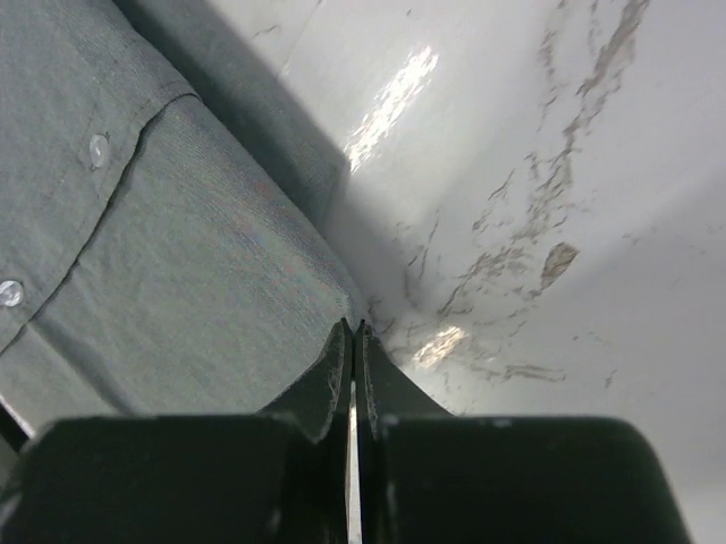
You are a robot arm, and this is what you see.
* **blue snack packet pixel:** not in frame
